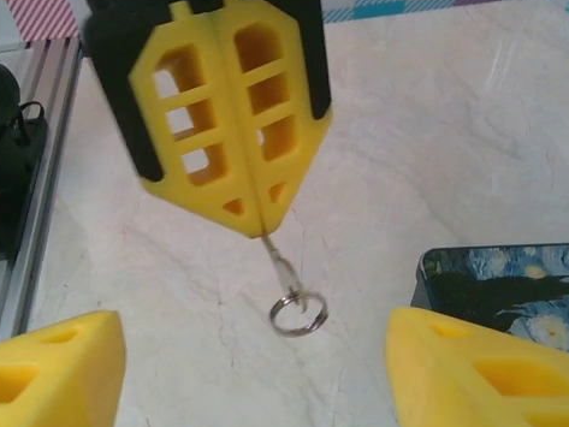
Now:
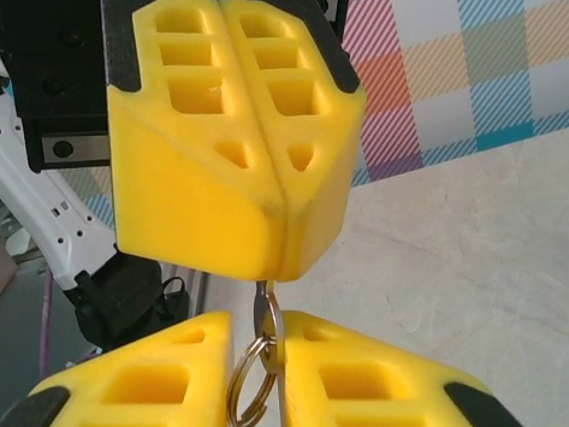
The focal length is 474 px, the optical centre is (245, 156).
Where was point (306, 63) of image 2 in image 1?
moved
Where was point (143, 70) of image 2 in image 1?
moved
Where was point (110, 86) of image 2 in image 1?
moved
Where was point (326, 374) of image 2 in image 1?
on the gripper
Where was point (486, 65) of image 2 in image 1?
out of view
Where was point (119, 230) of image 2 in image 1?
moved
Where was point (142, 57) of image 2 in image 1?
moved
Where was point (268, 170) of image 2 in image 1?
moved
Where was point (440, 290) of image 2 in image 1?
hidden
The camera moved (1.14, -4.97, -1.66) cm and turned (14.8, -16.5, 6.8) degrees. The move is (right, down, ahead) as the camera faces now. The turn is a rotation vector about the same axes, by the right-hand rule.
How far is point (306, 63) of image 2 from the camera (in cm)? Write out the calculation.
Match in image 1: it moved, so can't triangulate
Estimated depth ≈ 9.8 cm
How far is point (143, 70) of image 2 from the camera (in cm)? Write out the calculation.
Match in image 1: it moved, so can't triangulate
Estimated depth ≈ 8.6 cm
